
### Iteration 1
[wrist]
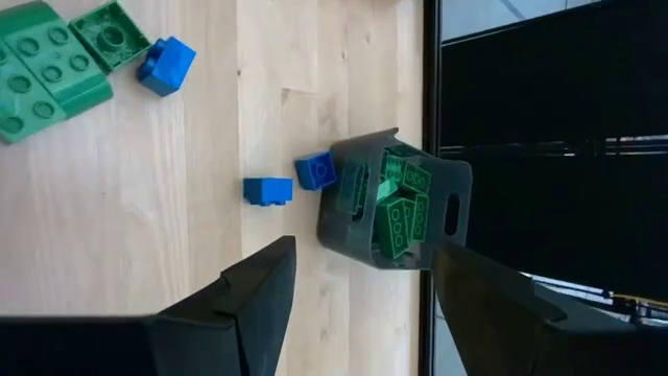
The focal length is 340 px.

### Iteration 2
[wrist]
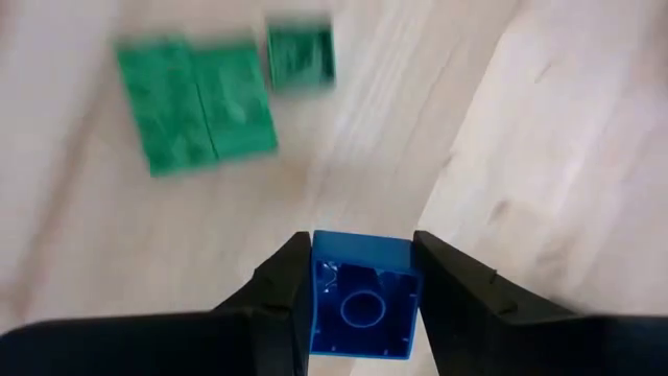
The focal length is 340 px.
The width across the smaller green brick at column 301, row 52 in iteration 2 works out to 32 mm.
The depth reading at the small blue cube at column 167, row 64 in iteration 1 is 230 mm.
